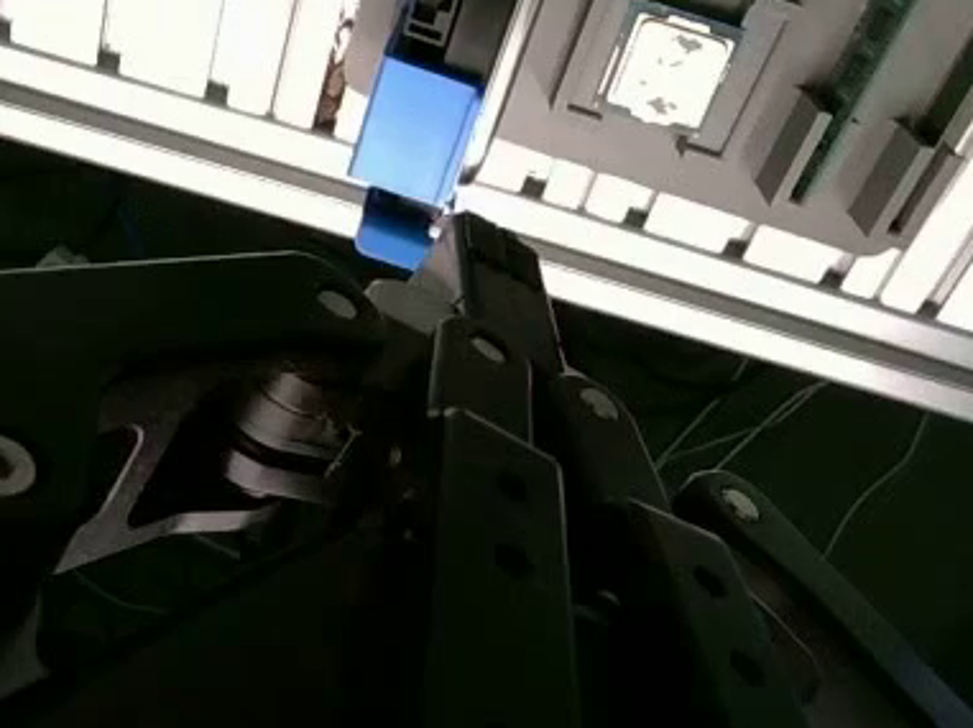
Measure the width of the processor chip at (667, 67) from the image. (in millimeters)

The processor chip at (667, 67): about 36 mm.

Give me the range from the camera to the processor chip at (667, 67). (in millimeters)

About 326 mm from the camera.

